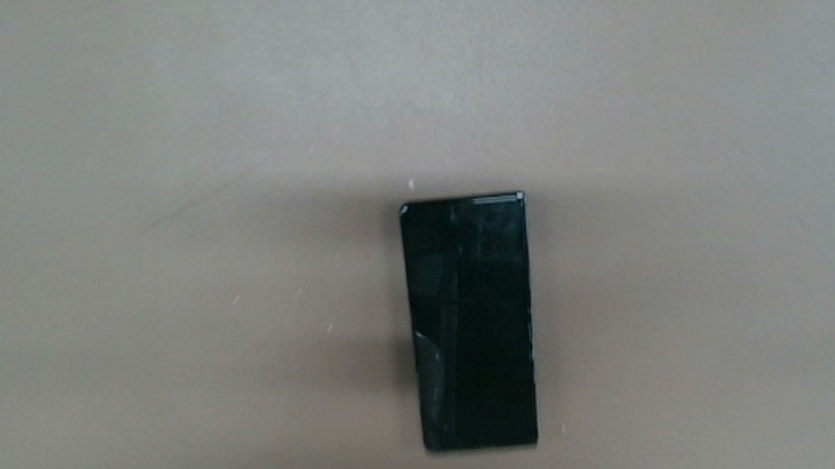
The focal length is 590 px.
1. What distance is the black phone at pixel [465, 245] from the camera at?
33 cm
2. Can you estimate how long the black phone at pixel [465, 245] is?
15 cm
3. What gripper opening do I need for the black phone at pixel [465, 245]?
7 cm
